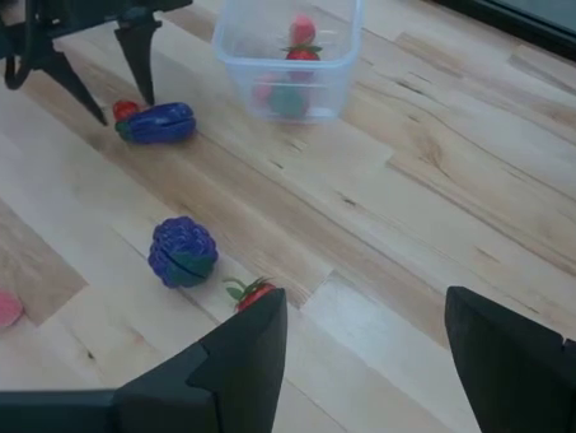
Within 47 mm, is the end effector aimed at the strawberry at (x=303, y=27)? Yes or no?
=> no
